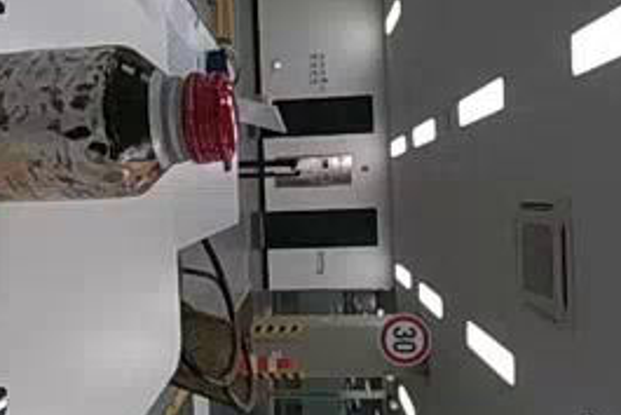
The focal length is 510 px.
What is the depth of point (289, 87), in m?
8.154
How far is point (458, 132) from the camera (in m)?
5.402
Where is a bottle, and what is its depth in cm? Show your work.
Pixel: (66, 123)
Endpoints: (66, 51), (73, 198)
Size in the image = sqrt((73 - 66)**2 + (198 - 51)**2) = 147 px
Real size ~ 6.0 cm
Depth = focal length * real size / size in the image = 510 * 6.0 / 147 = 20.8 cm
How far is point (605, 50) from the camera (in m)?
2.833
